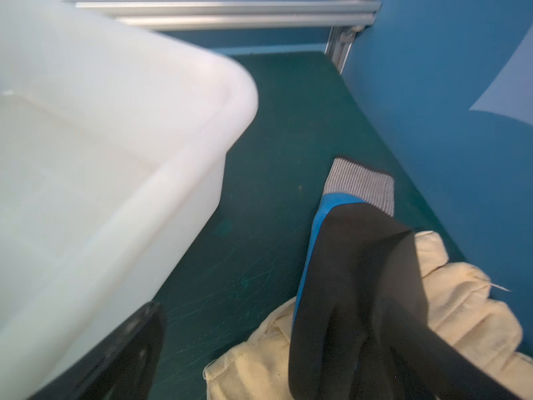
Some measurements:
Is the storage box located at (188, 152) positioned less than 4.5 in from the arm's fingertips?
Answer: yes
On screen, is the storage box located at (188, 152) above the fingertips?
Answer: yes
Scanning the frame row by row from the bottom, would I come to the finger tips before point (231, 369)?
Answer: no
